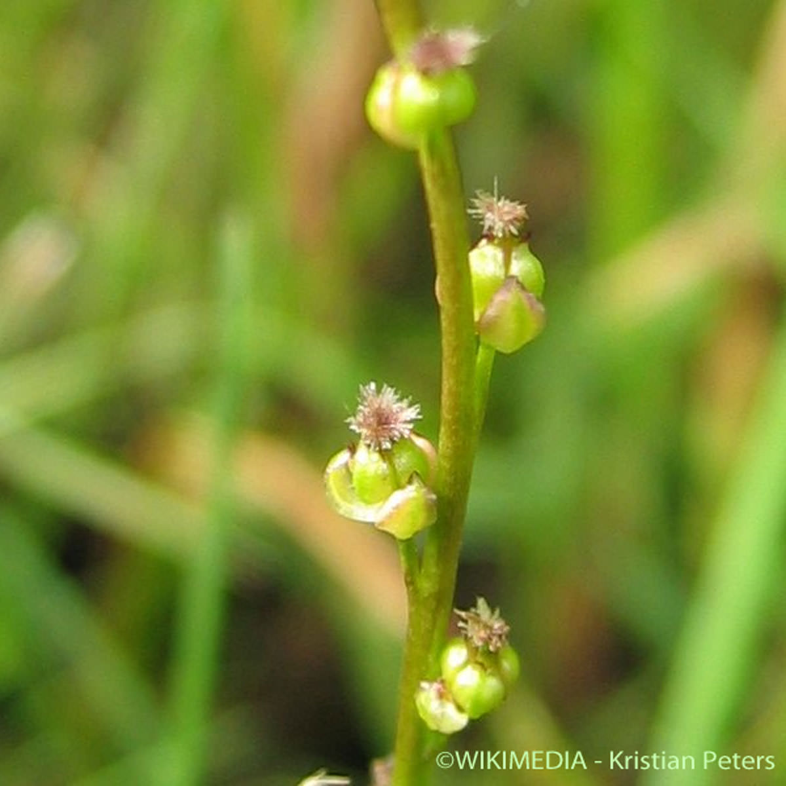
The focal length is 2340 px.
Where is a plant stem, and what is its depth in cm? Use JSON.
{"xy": [449, 447], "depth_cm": 5.4}
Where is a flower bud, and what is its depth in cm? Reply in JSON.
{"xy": [384, 467], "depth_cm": 5.5}
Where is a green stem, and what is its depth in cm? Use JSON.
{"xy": [483, 382], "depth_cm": 5.5}
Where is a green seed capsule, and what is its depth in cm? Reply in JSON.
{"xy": [417, 102], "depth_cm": 4.9}
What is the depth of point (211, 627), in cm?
8.3
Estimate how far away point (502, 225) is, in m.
0.06
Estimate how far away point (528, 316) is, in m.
0.05
